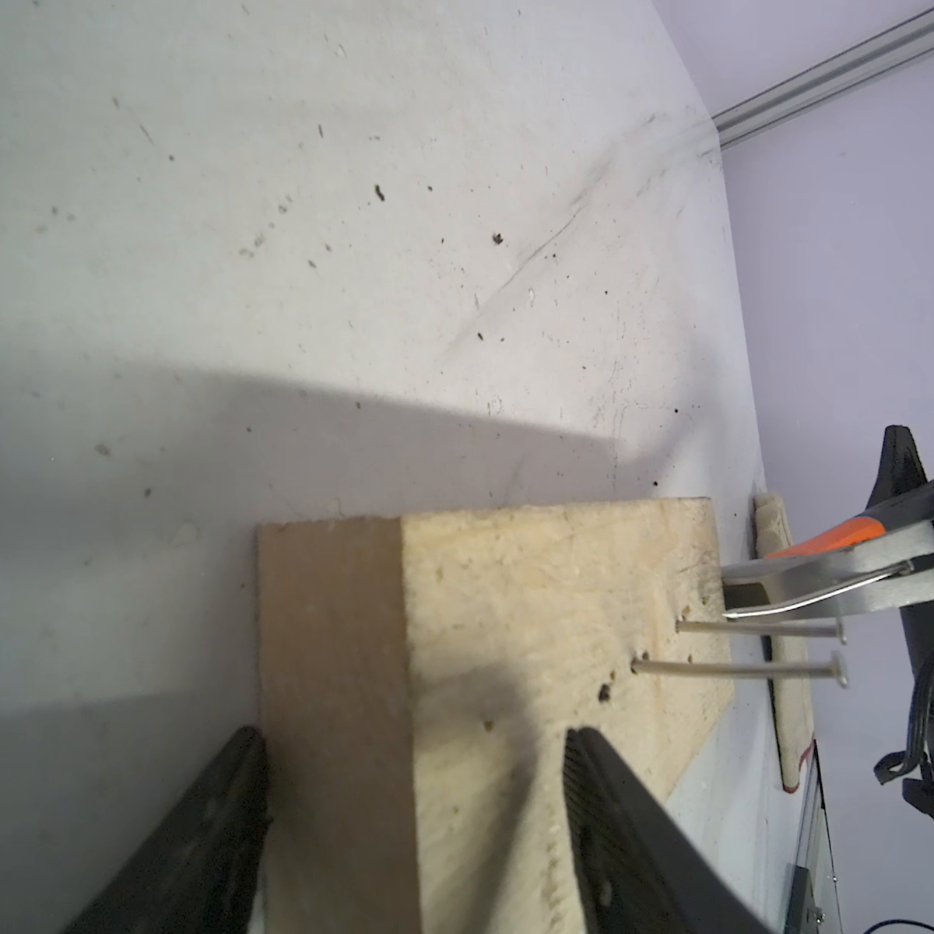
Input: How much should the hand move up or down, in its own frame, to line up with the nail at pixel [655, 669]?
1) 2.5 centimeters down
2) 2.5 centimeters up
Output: 1) 2.5 centimeters down
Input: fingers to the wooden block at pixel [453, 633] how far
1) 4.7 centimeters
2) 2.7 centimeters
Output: 2) 2.7 centimeters
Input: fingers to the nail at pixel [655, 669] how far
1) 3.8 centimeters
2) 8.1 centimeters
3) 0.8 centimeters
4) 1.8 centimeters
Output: 2) 8.1 centimeters
